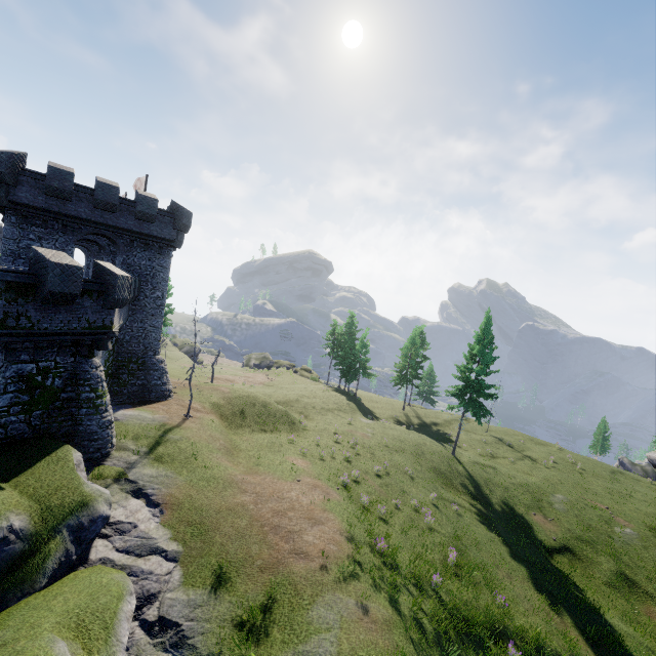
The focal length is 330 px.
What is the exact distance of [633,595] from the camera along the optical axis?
71.4ft

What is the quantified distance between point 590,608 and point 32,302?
3347cm

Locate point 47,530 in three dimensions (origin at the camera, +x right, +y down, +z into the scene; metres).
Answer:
(-9.97, 7.20, 11.66)

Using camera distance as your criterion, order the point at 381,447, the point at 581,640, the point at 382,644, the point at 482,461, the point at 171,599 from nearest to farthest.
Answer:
the point at 382,644 → the point at 171,599 → the point at 581,640 → the point at 381,447 → the point at 482,461

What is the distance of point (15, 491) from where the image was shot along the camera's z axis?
40.9 feet

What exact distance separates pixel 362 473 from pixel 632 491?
31.1m

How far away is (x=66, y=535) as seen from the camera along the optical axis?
11859 millimetres

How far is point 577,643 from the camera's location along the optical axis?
651 inches

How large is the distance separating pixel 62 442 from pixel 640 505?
4613 cm

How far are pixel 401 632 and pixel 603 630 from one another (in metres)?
15.3

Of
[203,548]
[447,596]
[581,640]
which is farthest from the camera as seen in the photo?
[581,640]

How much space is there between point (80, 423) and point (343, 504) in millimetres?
14458

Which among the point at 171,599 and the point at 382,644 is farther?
the point at 171,599

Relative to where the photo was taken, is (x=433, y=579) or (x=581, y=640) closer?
(x=433, y=579)

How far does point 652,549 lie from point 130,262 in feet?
151

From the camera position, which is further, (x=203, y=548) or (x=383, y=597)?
(x=203, y=548)

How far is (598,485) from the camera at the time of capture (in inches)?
1350

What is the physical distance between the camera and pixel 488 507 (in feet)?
88.5

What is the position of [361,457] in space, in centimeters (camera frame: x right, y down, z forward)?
(279, 1086, 2748)

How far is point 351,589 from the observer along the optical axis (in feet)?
39.7

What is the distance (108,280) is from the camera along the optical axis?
16719 mm

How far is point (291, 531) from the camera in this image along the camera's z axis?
14781 millimetres

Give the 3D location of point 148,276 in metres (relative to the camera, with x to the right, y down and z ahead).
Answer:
(-14.29, -4.11, 26.05)
